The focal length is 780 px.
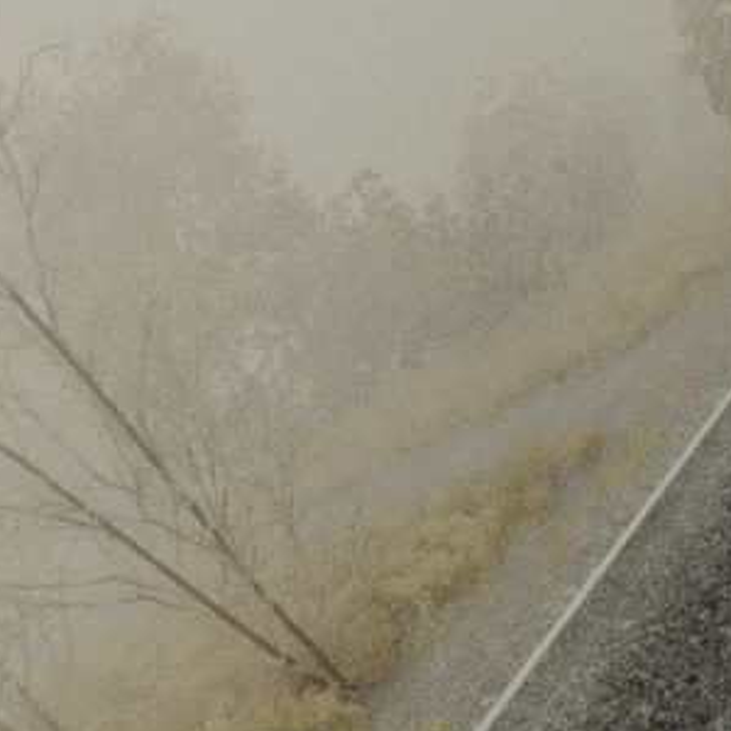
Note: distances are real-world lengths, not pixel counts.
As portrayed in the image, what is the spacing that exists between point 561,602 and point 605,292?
13.7 m

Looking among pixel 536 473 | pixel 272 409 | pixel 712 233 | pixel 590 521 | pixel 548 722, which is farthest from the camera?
pixel 272 409

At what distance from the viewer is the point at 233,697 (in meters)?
10.3

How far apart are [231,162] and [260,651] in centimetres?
1576

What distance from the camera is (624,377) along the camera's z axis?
1299 cm

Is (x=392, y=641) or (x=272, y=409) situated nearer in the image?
(x=392, y=641)

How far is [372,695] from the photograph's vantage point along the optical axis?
27.1 feet

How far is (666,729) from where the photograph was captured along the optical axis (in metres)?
4.57

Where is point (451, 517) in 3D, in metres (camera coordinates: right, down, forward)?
(1.28, 2.24, 11.26)

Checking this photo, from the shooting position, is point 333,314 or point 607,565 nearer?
point 607,565

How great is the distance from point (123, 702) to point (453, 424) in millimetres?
8768

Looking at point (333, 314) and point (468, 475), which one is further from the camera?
point (333, 314)

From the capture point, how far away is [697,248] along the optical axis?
17446mm

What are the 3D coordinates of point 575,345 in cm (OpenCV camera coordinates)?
(446, -40, 1614)

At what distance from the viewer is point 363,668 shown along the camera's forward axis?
26.9 feet

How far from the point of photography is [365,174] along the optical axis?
24675 mm

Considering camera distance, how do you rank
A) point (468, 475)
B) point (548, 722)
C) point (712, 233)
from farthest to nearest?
point (712, 233)
point (468, 475)
point (548, 722)

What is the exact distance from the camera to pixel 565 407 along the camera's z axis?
14.2 metres

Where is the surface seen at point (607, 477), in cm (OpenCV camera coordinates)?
(300, 138, 923)

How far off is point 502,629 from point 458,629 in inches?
30.5

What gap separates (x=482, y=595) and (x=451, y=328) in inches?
659

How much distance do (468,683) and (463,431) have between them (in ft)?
33.5

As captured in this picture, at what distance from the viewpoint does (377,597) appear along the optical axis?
1085 cm
